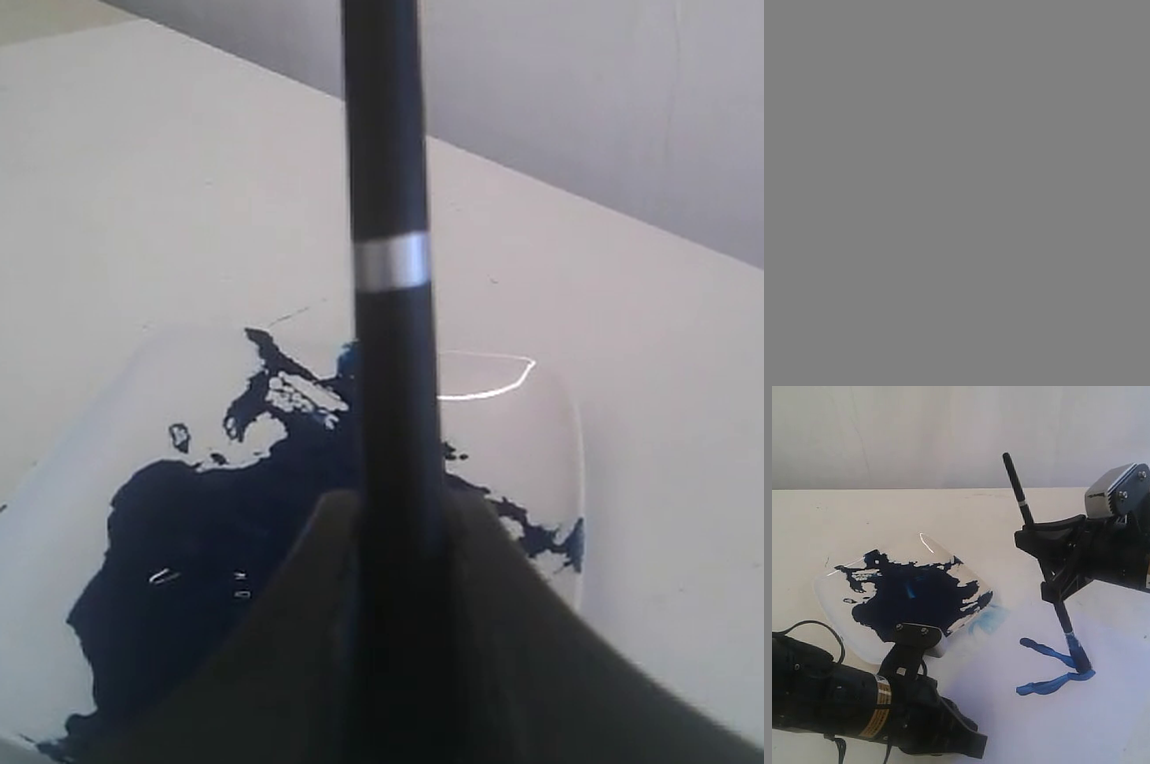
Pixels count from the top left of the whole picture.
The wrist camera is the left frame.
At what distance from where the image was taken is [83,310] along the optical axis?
1.720ft

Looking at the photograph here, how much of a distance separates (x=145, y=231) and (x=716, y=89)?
1.323 ft

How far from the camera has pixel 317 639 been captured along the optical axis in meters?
0.09

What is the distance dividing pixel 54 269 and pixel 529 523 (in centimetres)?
36.2

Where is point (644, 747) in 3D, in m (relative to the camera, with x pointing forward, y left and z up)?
(0.065, -0.019, -0.026)

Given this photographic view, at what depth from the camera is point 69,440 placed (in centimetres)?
41.8

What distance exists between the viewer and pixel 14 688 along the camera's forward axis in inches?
12.51

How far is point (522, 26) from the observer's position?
2.225ft

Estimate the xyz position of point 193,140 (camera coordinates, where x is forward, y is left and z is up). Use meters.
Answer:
(0.751, 0.164, 0.212)

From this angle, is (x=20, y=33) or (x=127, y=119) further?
(x=20, y=33)

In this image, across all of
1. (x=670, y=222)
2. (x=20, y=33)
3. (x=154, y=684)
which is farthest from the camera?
(x=20, y=33)

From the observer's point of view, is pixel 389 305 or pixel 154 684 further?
pixel 154 684

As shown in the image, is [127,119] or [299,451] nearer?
[299,451]

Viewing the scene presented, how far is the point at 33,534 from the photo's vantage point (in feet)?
1.22

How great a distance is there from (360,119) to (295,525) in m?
0.29

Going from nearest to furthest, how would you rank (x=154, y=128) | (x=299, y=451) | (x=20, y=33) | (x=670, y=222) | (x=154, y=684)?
(x=154, y=684) → (x=299, y=451) → (x=670, y=222) → (x=154, y=128) → (x=20, y=33)

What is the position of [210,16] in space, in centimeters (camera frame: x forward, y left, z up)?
(103.7, 20.9, 44.5)

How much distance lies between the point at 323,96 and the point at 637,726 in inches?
33.03

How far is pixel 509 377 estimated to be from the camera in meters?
0.46

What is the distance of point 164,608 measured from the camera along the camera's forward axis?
34.5cm

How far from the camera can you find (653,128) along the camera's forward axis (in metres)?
0.62

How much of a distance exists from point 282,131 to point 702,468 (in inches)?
19.91

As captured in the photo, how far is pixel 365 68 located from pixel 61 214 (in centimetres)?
59.0
